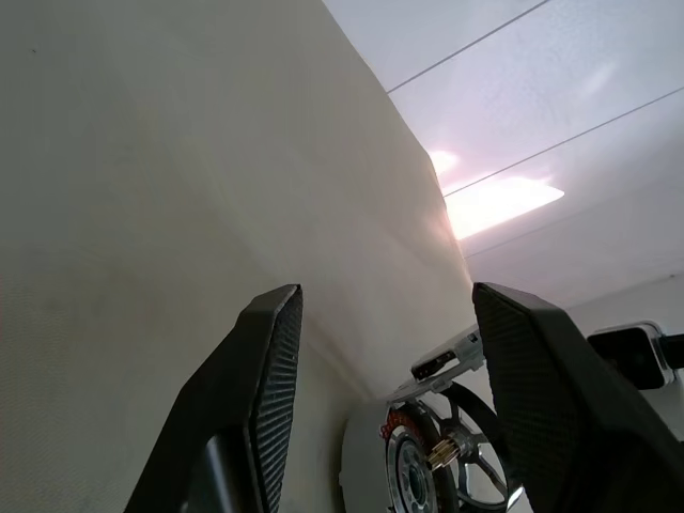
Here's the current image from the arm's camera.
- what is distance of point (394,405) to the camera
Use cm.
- 23.0 centimeters
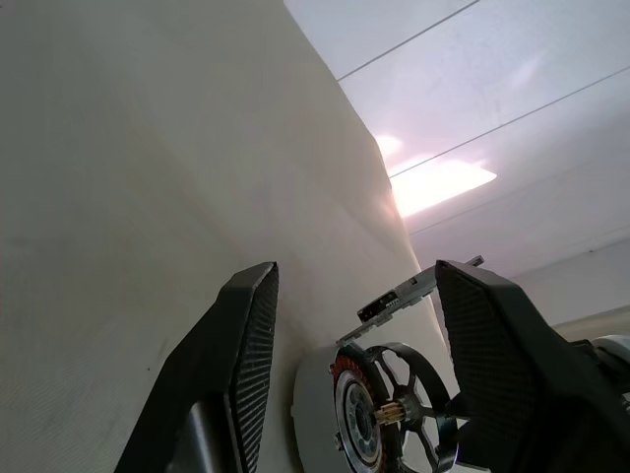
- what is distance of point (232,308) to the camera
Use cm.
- 7.5 centimeters
